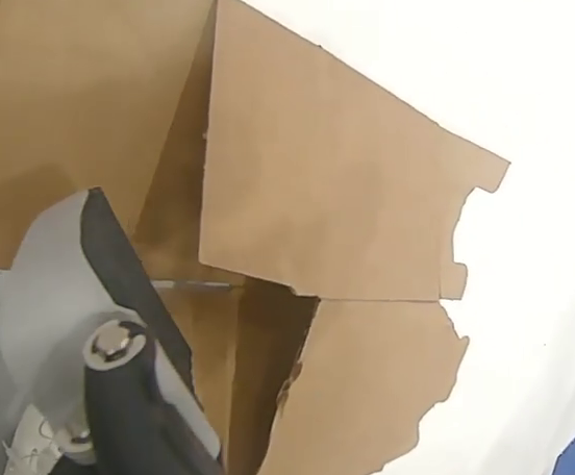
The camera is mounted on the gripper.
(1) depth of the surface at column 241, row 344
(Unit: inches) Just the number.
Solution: 6.4
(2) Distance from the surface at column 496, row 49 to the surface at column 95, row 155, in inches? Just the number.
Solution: 7.1
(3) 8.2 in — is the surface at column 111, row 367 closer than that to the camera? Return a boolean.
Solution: True
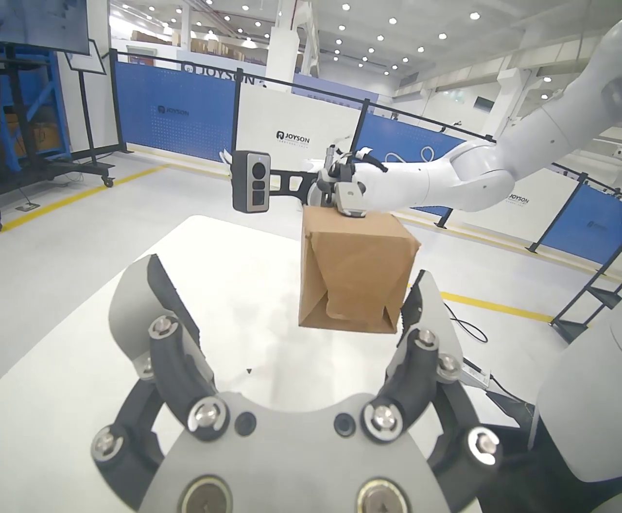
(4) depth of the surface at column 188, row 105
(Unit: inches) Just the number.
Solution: 105.1
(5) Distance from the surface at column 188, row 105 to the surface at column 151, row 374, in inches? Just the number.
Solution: 135.3
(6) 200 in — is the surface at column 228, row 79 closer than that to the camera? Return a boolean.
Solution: True
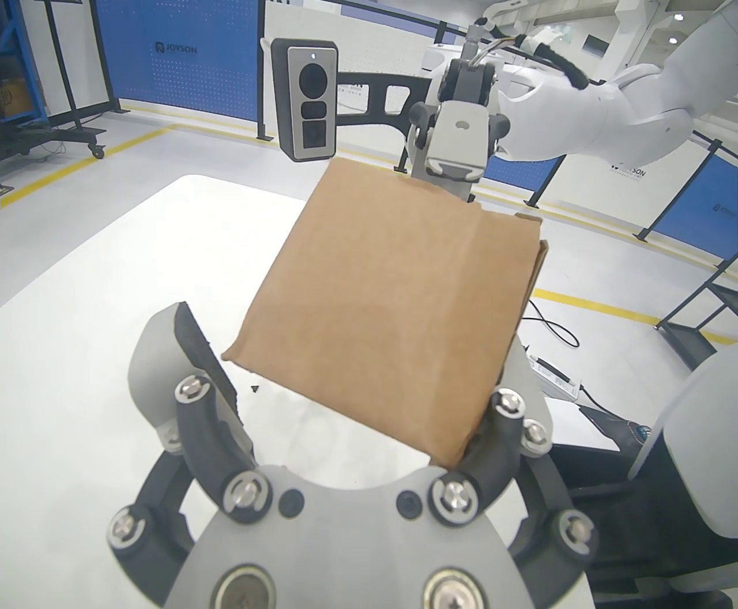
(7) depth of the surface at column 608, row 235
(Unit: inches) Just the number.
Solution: 105.8
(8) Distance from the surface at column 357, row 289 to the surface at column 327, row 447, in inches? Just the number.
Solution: 7.7
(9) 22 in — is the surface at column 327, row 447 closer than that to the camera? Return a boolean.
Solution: True
